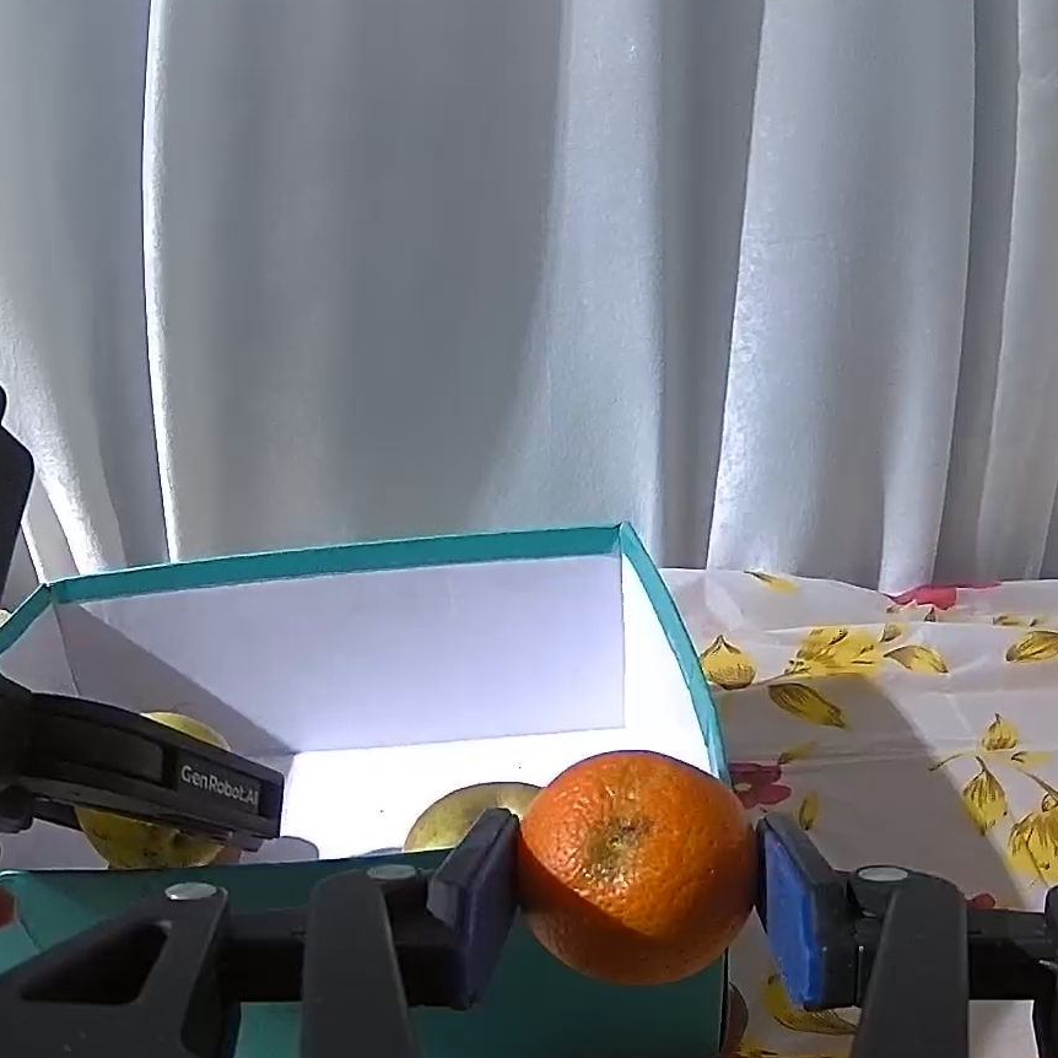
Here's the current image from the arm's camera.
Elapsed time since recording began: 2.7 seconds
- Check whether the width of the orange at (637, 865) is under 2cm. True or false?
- False
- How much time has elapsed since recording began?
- 2.7 seconds have elapsed since recording began.
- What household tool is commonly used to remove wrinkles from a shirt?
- A clothes iron
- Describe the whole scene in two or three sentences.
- A gripper holds an orange fruit near an open box with teal edges and a white interior, which has yellowish round fruit inside. Another dark gripper arm reaches in from the left. The box sits by a white cloth with a yellow and red floral print, and a pale curtain hangs behind.
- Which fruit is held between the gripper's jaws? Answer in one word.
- Orange
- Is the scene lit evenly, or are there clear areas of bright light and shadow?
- The lighting is uneven, with bright patches of light and distinct shadows.
